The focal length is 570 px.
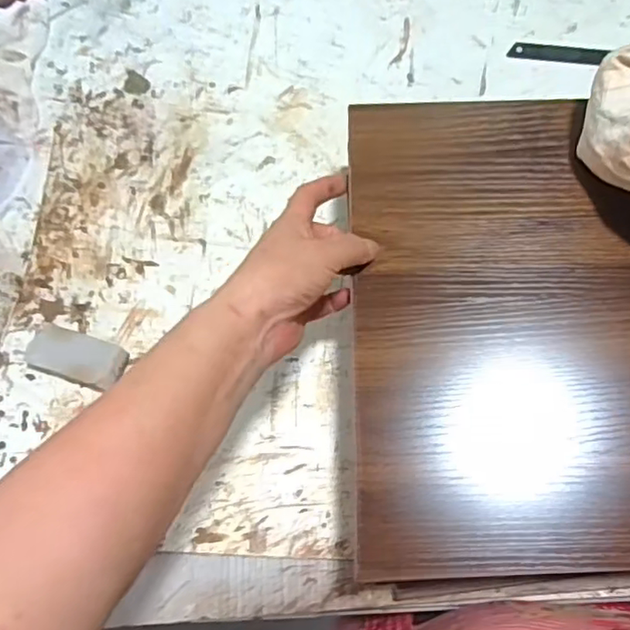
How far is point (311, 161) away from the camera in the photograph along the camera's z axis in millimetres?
548

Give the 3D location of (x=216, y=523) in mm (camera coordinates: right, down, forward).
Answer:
(-75, 168, 450)

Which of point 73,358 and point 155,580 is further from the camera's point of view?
point 73,358

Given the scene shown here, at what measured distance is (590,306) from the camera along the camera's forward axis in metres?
0.36

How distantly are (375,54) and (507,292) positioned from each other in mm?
308

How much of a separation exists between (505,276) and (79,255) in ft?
1.21

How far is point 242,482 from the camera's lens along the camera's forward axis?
1.491 ft

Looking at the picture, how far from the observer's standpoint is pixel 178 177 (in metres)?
0.56

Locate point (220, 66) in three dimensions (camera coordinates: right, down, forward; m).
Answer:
(-0.077, -0.220, 0.594)

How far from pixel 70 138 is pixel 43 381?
220mm

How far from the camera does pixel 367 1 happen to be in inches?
23.40

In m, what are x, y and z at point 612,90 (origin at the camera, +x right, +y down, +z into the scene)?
(0.188, -0.138, 0.352)

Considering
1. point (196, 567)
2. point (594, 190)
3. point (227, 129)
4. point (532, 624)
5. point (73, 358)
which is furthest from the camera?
point (227, 129)

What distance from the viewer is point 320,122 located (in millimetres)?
559

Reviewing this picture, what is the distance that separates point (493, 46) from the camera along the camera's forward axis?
558mm

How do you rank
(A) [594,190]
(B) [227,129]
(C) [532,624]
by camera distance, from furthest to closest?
1. (B) [227,129]
2. (A) [594,190]
3. (C) [532,624]

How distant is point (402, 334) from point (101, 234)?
0.30 m

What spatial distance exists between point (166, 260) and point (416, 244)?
236 millimetres

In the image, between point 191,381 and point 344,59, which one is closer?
point 191,381

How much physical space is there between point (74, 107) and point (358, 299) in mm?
360

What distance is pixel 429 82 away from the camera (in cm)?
55.5

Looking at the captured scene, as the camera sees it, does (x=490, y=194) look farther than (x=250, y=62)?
No

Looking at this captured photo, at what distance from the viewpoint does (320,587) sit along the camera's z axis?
422mm
